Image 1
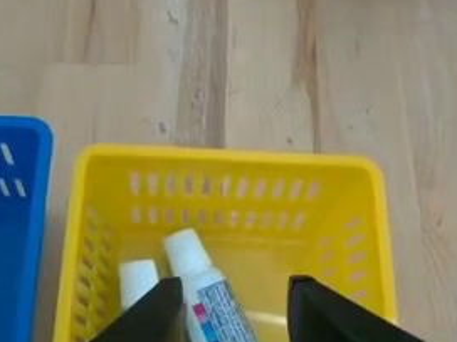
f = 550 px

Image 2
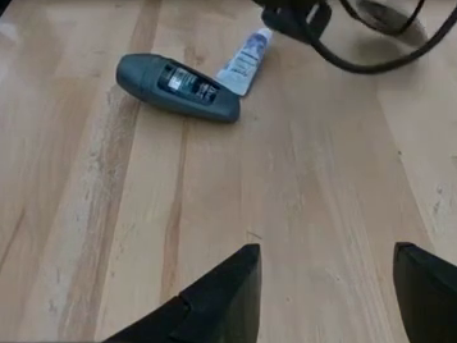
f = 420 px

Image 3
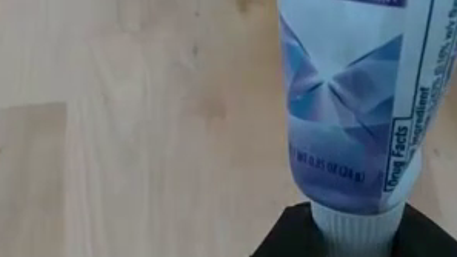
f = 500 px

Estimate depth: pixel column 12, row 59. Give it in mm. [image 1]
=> 272
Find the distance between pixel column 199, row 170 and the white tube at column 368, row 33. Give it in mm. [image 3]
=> 239
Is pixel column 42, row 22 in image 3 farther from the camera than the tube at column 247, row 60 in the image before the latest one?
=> nope
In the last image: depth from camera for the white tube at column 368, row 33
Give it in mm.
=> 58
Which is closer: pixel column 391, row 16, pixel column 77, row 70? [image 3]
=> pixel column 391, row 16
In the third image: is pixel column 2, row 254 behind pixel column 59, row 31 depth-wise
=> nope
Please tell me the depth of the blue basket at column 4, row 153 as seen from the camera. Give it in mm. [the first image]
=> 206
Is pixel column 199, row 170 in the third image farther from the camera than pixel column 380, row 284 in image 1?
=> yep
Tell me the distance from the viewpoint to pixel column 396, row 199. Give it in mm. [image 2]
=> 319
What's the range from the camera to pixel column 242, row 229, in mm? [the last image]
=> 276
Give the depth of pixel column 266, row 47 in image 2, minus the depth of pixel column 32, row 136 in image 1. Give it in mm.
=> 275
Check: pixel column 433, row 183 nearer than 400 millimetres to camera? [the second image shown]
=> yep
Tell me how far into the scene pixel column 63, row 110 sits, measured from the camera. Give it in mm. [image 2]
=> 413
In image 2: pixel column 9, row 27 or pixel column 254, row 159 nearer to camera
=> pixel column 254, row 159
